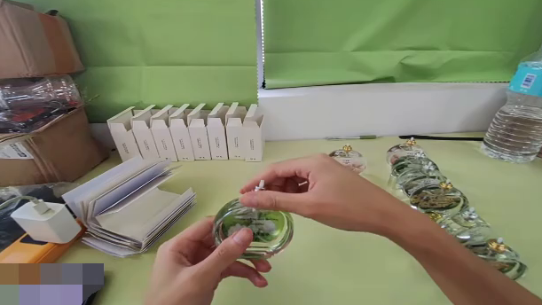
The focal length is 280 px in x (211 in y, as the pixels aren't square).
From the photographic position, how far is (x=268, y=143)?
25.46 inches

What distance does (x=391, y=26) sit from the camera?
0.575 m

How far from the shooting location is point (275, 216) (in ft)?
0.932

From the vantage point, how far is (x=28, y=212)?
13.71 inches

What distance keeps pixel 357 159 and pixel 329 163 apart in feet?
0.976

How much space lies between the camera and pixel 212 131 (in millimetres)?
535

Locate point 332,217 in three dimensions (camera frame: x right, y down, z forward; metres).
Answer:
(0.046, 0.062, 0.226)

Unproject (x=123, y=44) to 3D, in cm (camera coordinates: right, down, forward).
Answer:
(-29.7, -28.5, 50.9)

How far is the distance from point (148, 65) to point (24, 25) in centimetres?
20.2

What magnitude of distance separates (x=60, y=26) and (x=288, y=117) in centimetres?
49.5

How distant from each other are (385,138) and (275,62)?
0.347 m

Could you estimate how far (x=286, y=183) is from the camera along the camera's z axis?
28.8 centimetres

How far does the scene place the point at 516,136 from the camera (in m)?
0.544

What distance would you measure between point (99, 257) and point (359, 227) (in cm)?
35.6

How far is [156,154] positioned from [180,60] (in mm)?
256

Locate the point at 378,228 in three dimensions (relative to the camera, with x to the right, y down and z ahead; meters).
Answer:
(0.078, 0.070, 0.220)

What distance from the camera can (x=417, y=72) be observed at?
2.163 ft

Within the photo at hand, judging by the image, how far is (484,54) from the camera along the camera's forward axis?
65.6cm
